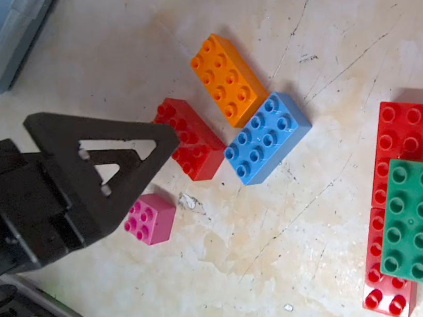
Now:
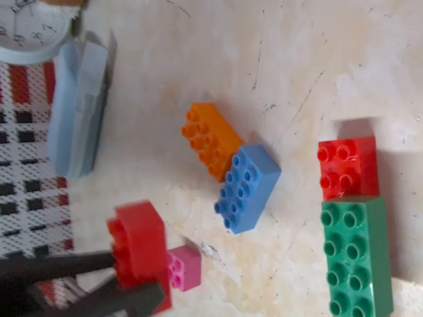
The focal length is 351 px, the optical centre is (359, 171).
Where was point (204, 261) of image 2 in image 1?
[180, 213]
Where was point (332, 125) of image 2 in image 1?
[387, 89]
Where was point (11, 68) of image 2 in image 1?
out of view
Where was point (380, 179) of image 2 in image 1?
out of view
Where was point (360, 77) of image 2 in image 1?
out of view
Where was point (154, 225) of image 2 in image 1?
moved
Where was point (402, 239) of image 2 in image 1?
out of view
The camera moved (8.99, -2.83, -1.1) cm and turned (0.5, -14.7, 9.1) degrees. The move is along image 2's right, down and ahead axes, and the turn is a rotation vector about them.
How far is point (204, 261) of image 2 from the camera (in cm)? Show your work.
In image 1: (180, 213)
Lens distortion: small, but non-square pixels can throw off triangulation
Depth ~ 35.8 cm
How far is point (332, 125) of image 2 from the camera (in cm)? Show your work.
In image 1: (387, 89)
Lens distortion: small, but non-square pixels can throw off triangulation
Depth ~ 24.3 cm
